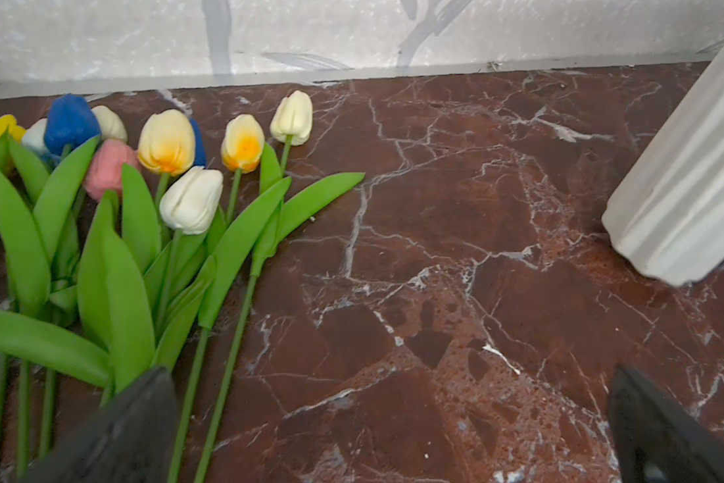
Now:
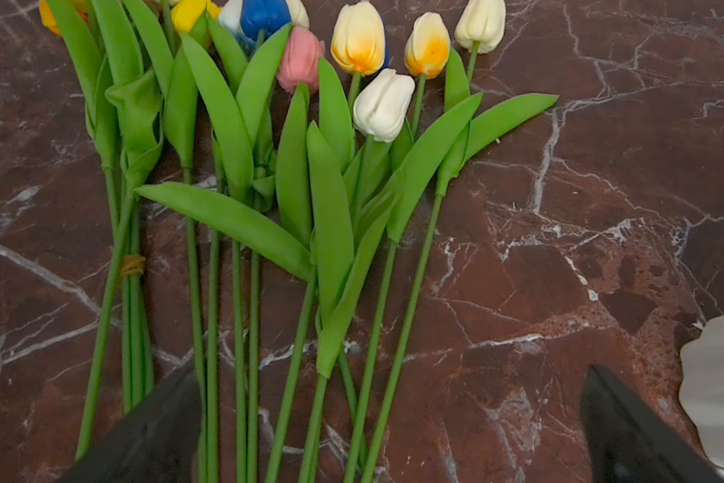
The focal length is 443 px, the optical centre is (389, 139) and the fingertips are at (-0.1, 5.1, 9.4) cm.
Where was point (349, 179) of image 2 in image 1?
[152, 275]
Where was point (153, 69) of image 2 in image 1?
out of view
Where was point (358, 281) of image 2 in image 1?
[160, 376]
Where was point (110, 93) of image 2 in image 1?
out of view
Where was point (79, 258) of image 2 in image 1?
out of view
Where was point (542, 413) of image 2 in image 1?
[355, 464]
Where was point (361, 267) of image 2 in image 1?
[164, 361]
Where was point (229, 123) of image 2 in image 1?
[24, 239]
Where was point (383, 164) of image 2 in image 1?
[197, 255]
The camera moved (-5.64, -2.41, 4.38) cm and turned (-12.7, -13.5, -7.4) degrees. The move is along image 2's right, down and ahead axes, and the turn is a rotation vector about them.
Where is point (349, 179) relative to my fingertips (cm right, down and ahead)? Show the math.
Match in image 1: (152, 275)
Lens distortion: small
Corrected for the turn = (152, 275) rotated by (12.7, 13.5, 7.4) degrees = (271, 144)
Disparity in x = 271 - 349 = -78 px
Pixels from centre = 271 - 389 = -118 px
Depth = (focal length · move right - pixels from centre · move ahead) / disparity = (443 · (-5.64) - (-118) · 4.38) / (-78) = (-2498.52 - (-516.84)) / (-78) = -1981.68 / (-78) = 25.4 cm
Right of the camera ≈ -2.3 cm
Down from the camera ≈ 2.1 cm
From the fingertips = (right, down, depth) - fingertips = (-2.3, 2.1, 25.4) - (-0.1, 5.1, 9.4) = (-2.2, -3.0, 16.0) cm
Between the fingers? no
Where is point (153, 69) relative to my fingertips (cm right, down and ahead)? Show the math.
Match in image 1: out of view, so can't triangulate
Depth ≈ 29.2 cm
Right of the camera ≈ -15.6 cm
Down from the camera ≈ -4.4 cm
From the fingertips = (right, down, depth) - fingertips = (-15.6, -4.4, 29.2) - (-0.1, 5.1, 9.4) = (-15.5, -9.5, 19.8) cm
Between the fingers? no
